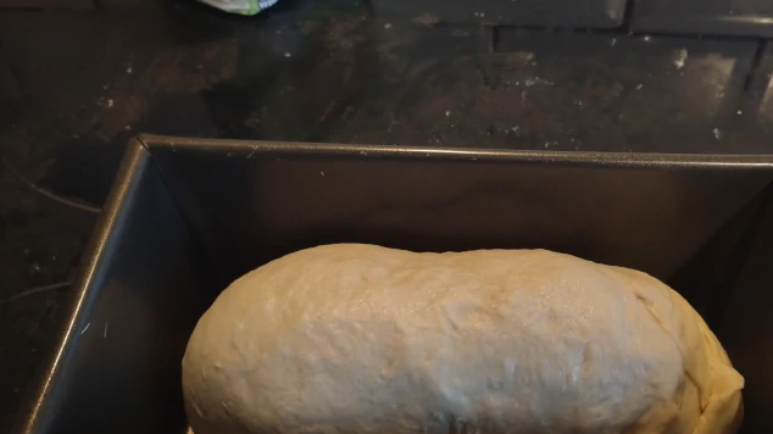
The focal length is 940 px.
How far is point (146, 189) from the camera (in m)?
0.31
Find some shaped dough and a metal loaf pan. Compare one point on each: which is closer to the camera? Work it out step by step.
Shaped dough: pixel (456, 367), depth ≈ 28.3 cm
Metal loaf pan: pixel (460, 210), depth ≈ 33.3 cm
Comparison: 28.3 < 33.3
Answer: shaped dough
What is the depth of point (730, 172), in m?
0.31
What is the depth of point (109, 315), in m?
0.29
